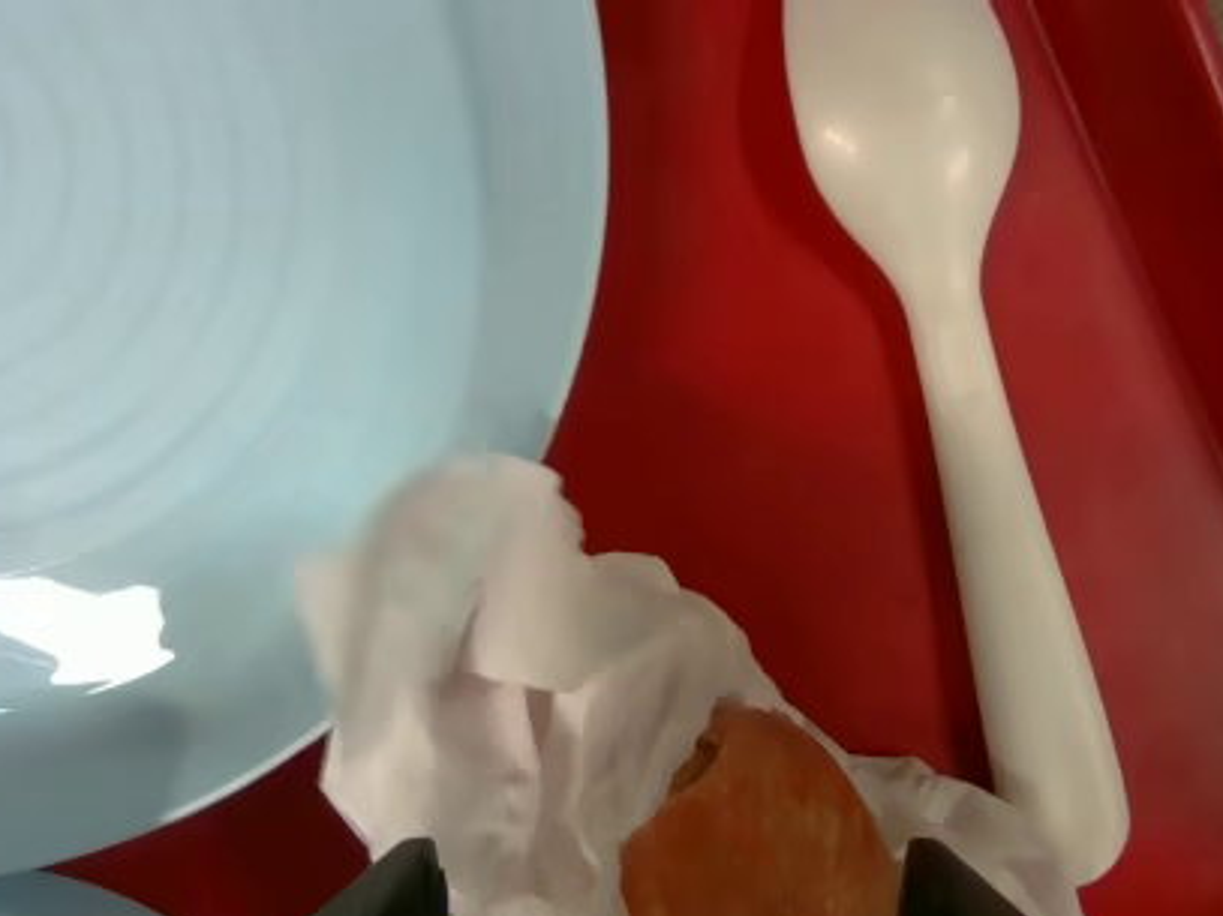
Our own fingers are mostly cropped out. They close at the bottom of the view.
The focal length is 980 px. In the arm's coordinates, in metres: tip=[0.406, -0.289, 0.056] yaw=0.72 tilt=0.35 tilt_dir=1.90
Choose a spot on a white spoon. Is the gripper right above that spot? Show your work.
White spoon: pixel (896, 61)
Where the gripper would land: (644, 790)
Offset right in the image ≈ 0.038 m
Offset up in the image ≈ 0.096 m
Image right, in the arm's axes = (cos(yaw), sin(yaw)) = (cos(0.72), sin(0.72)) = (0.752, 0.659)
Image up, in the arm's axes = (-sin(yaw), cos(yaw)) = (-0.659, 0.752)
Move = offset right × image right + offset up × image up = 0.038 × (0.752, 0.659) + 0.096 × (-0.659, 0.752) = (-0.035, 0.097) m
Goal = tip + move = (0.406, -0.289) + (-0.035, 0.097) = (0.371, -0.192) m
Distance to move = √((-0.035)² + 0.097²) = 0.103 m
Lined up (within 0.02 m)? 0.103 ≥ 0.02, so no
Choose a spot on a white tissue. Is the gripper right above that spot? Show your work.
White tissue: pixel (530, 665)
Where the gripper would land: (644, 790)
Offset right in the image ≈ -0.013 m
Offset up in the image ≈ 0.017 m
Image right, in the arm's axes = (cos(yaw), sin(yaw)) = (cos(0.72), sin(0.72)) = (0.752, 0.659)
Image up, in the arm's axes = (-sin(yaw), cos(yaw)) = (-0.659, 0.752)
Move = offset right × image right + offset up × image up = -0.013 × (0.752, 0.659) + 0.017 × (-0.659, 0.752) = (-0.021, 0.004) m
Goal = tip + move = (0.406, -0.289) + (-0.021, 0.004) = (0.385, -0.285) m
Distance to move = √((-0.021)² + 0.004²) = 0.021 m
Lined up (within 0.02 m)? 0.021 ≥ 0.02, so no
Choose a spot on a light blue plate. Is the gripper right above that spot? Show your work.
Light blue plate: pixel (160, 244)
Where the gripper would land: (644, 790)
Offset right in the image ≈ -0.063 m
Offset up in the image ≈ 0.067 m
Image right, in the arm's axes = (cos(yaw), sin(yaw)) = (cos(0.72), sin(0.72)) = (0.752, 0.659)
Image up, in the arm's axes = (-sin(yaw), cos(yaw)) = (-0.659, 0.752)
Move = offset right × image right + offset up × image up = -0.063 × (0.752, 0.659) + 0.067 × (-0.659, 0.752) = (-0.092, 0.009) m
Goal = tip + move = (0.406, -0.289) + (-0.092, 0.009) = (0.314, -0.280) m
Distance to move = √((-0.092)² + 0.009²) = 0.092 m
Lined up (within 0.02 m)? 0.092 ≥ 0.02, so no
